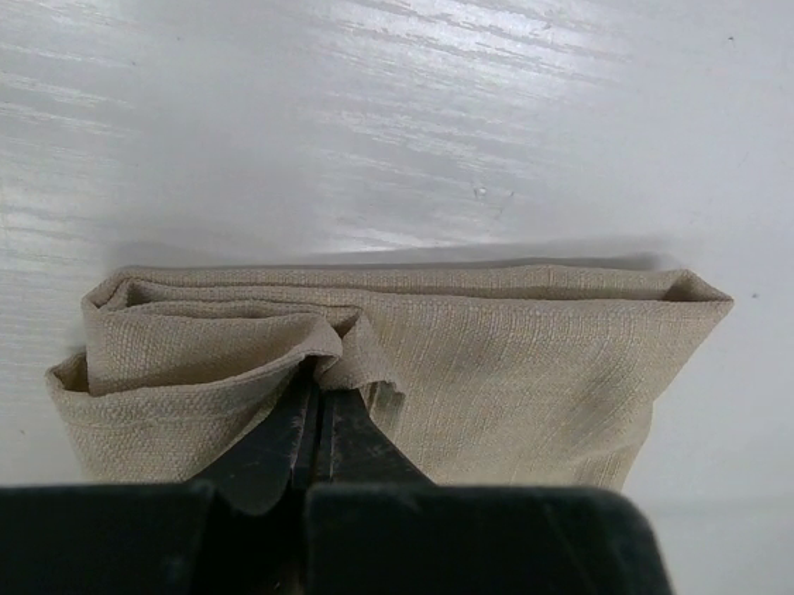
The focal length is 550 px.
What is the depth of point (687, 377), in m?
0.189
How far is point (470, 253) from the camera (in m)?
0.143
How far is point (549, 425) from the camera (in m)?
0.184
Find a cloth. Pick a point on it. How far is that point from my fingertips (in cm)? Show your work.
Where the fingertips would meet: at (326, 384), depth ≈ 14.9 cm
Cloth: at (523, 372), depth ≈ 16.3 cm
Ahead = object depth - fingertip depth = 16.3 - 14.9 = 1.4 cm
Right of the fingertips ≈ 5.8 cm
Down from the fingertips ≈ -0.2 cm
Distance = sqrt(ahead^2 + right^2 + down^2) = sqrt(1.4^2 + 5.8^2 + (-0.2)^2) = 6.0 cm
